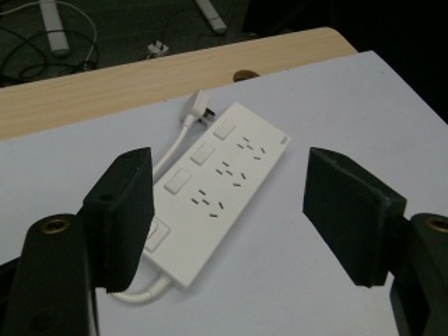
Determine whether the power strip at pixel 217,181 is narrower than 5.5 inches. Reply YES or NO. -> YES
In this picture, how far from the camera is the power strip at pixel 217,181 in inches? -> Somewhere near 12.5 inches.
